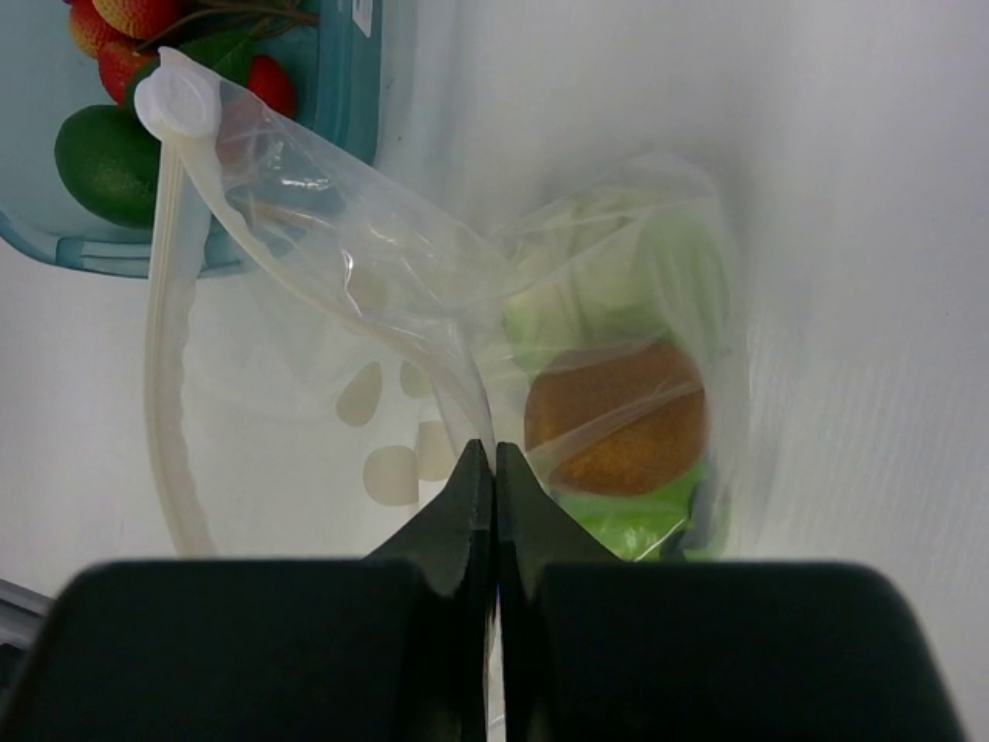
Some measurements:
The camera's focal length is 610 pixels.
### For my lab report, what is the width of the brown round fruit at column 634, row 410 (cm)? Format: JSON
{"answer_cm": 8.5}

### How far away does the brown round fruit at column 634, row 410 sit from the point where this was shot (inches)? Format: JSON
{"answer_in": 10.9}

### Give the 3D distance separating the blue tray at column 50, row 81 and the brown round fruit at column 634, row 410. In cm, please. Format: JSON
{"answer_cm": 40.6}

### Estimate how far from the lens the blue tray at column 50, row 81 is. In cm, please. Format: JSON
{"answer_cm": 37.2}

